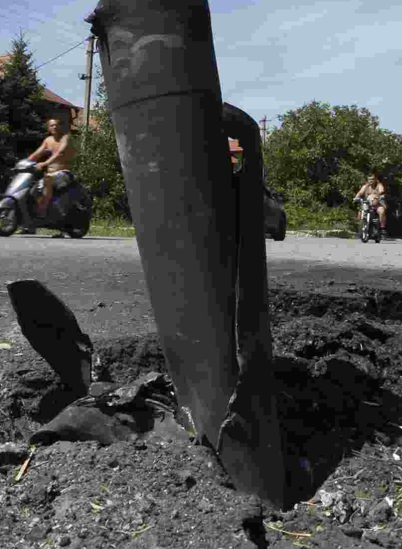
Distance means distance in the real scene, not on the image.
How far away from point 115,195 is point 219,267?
10.0 ft

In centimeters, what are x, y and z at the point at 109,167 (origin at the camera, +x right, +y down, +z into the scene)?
(-65, -76, 472)

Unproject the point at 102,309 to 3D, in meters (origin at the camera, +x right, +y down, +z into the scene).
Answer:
(-0.51, 0.18, 3.47)

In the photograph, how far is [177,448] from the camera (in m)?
1.87

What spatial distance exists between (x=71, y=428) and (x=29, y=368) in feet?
2.16

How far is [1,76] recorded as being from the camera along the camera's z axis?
4821mm

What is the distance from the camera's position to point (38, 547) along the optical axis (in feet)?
4.97

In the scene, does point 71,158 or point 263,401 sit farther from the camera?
point 71,158

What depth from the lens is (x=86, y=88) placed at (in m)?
6.71

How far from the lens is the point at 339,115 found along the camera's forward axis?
2838 centimetres

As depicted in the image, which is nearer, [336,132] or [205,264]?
[205,264]

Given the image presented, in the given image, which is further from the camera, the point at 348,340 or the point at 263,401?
the point at 348,340

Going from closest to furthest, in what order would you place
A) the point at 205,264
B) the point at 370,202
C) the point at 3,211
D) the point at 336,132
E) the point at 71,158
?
the point at 205,264 < the point at 71,158 < the point at 3,211 < the point at 370,202 < the point at 336,132

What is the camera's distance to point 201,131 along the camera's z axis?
5.54 feet

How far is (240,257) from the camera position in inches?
70.5

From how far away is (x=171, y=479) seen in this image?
1.74 metres

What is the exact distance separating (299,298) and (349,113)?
26.1 metres

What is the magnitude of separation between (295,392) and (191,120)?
1232 millimetres

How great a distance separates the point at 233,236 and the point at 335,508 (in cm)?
84

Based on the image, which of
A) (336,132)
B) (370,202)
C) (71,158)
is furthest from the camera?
(336,132)

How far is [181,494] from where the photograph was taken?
169cm

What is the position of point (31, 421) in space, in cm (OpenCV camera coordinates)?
(-61, 53, 241)

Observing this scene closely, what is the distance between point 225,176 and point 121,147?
288mm
